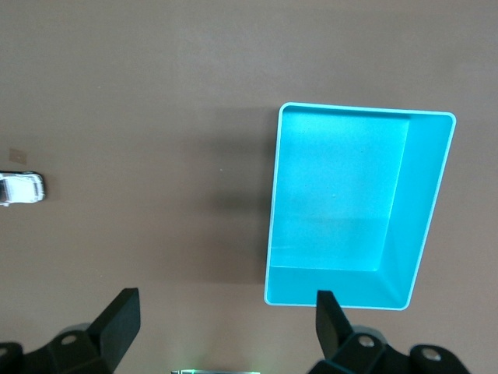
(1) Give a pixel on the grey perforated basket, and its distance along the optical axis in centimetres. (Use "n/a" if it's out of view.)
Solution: n/a
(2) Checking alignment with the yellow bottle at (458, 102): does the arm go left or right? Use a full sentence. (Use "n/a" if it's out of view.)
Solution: n/a
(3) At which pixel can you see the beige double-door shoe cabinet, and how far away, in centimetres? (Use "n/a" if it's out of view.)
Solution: n/a
